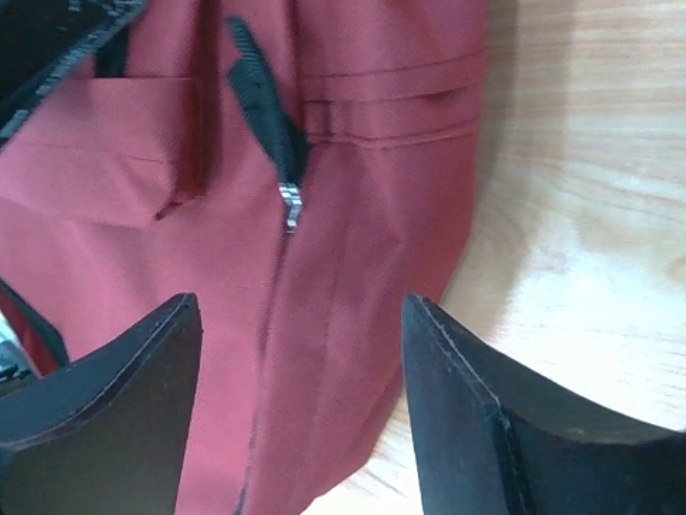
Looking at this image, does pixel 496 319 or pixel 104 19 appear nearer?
pixel 104 19

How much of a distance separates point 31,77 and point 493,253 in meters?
0.144

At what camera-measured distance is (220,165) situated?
0.180 m

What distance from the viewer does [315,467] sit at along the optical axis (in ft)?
0.646

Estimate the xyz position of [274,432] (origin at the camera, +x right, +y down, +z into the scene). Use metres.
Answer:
(-0.021, 0.053, 0.185)

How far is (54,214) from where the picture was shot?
210 mm

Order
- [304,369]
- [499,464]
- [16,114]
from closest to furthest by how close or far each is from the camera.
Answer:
1. [499,464]
2. [16,114]
3. [304,369]

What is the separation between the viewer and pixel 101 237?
21.3cm

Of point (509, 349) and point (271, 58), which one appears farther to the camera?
point (509, 349)

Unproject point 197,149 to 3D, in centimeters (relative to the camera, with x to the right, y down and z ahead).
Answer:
(-4.3, -3.2, 17.8)

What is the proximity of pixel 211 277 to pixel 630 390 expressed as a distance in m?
0.125

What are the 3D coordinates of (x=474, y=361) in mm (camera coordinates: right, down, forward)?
(21, 17, 101)

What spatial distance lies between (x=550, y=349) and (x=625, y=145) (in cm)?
6.3

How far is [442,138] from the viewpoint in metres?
0.153

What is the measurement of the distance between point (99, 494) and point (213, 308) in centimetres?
12.1

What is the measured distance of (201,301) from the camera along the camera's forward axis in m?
0.198

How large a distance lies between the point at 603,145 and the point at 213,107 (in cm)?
10.8

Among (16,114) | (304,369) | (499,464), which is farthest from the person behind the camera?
(304,369)

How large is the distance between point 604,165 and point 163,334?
0.122 meters

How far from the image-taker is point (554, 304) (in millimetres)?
182

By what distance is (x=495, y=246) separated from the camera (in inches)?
7.58

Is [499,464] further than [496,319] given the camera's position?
No

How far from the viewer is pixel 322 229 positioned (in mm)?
165
